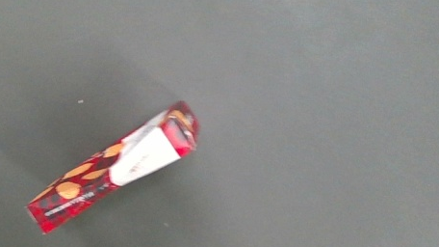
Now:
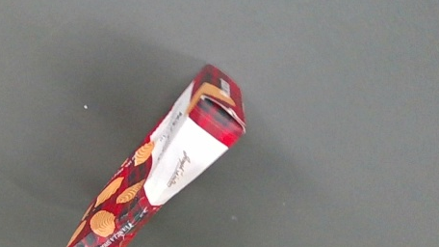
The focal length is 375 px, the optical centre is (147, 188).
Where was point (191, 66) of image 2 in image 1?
[167, 98]
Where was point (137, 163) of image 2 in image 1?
[106, 156]
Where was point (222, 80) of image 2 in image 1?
[189, 114]
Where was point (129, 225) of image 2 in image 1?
[90, 193]
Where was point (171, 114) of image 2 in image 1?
[144, 127]
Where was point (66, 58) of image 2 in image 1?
[79, 60]
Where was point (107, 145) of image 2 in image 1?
[86, 136]
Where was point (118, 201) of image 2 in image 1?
[85, 177]
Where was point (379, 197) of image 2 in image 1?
[274, 237]
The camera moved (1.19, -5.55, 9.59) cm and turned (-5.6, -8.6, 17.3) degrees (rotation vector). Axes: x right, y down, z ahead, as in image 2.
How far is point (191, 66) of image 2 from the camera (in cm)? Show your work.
In image 1: (167, 98)
Lens distortion: small
Corrected for the turn = (167, 98) rotated by (5.6, 8.6, -17.3) degrees = (190, 46)
Parallax in y = 46 - 66 = -20 px
Pixels from centre = 46 - 188 = -142 px
Depth = (focal length * move down - pixels from centre * move ahead) / parallax = (375 * (-5.55) - (-142) * 9.59) / (-20) = (-2081.25 - (-1361.78)) / (-20) = -719.47 / (-20) = 36.0 cm
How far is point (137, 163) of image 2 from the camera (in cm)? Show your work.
In image 1: (106, 156)
Lens distortion: small
Corrected for the turn = (106, 156) rotated by (5.6, 8.6, -17.3) degrees = (148, 125)
Parallax in y = 125 - 163 = -38 px
Pixels from centre = 125 - 188 = -63 px
Depth = (focal length * move down - pixels from centre * move ahead) / parallax = (375 * (-5.55) - (-63) * 9.59) / (-38) = (-2081.25 - (-604.17)) / (-38) = -1477.08 / (-38) = 38.9 cm
